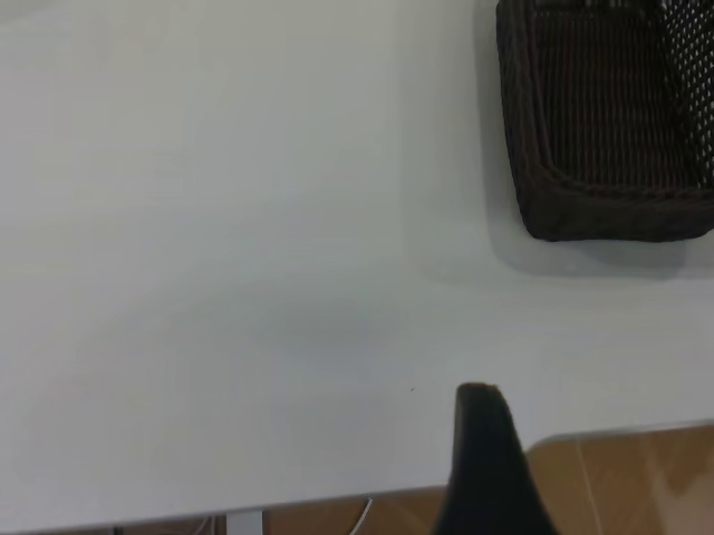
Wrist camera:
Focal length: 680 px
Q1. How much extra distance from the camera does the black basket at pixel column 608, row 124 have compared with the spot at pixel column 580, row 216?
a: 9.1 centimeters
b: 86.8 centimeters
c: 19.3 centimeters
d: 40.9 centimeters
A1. a

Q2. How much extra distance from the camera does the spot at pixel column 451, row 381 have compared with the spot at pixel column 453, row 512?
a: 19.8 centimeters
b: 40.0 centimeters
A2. b

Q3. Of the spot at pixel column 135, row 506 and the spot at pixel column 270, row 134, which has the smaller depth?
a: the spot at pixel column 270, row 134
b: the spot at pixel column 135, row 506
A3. b

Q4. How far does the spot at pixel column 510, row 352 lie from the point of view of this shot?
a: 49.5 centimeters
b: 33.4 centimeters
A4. a

